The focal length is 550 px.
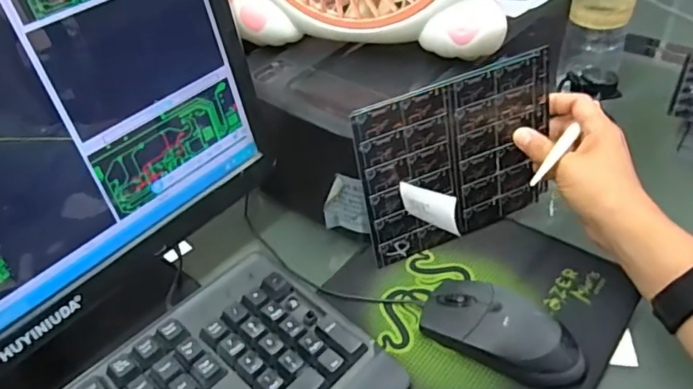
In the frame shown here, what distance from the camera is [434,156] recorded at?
45.2 cm

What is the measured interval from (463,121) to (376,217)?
0.104 meters

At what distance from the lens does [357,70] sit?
49.4cm

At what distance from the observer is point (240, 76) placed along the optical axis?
1.413 ft

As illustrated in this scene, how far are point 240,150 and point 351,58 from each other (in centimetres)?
14.1

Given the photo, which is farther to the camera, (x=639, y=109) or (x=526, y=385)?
(x=639, y=109)

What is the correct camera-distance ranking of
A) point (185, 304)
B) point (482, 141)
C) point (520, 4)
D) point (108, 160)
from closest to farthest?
1. point (108, 160)
2. point (185, 304)
3. point (482, 141)
4. point (520, 4)

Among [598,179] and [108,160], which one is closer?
[108,160]

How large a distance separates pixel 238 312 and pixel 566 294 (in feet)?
0.840

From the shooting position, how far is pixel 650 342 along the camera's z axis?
0.399 m

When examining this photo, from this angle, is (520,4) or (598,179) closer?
(598,179)

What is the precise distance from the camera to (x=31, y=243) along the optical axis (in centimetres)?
62.2

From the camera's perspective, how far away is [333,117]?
0.438m

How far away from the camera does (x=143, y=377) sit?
0.362 metres

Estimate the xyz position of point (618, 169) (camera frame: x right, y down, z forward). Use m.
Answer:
(0.204, -0.019, 0.420)

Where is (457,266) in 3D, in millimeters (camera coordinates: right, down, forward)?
(94, 61, 472)

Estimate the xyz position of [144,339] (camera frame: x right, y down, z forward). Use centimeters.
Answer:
(-14.1, 10.1, 38.2)

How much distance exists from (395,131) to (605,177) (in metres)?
0.159

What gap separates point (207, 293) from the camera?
420mm

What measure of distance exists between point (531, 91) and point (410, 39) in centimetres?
11.3

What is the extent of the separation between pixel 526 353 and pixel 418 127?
182 mm

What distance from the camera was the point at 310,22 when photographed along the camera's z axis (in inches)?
19.50

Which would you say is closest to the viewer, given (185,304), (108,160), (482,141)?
(108,160)
